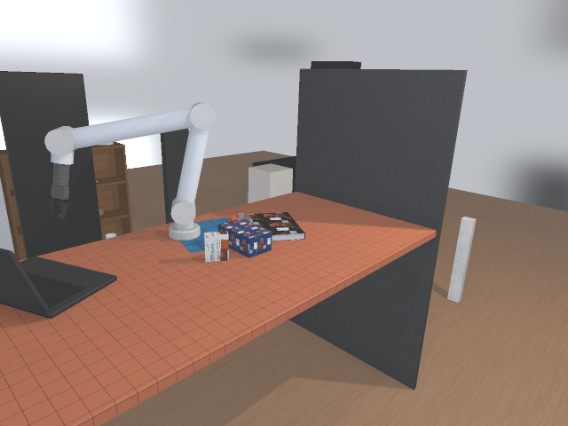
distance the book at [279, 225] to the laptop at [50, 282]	0.75 m
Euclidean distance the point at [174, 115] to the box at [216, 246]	0.44 m
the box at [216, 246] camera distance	1.24 m
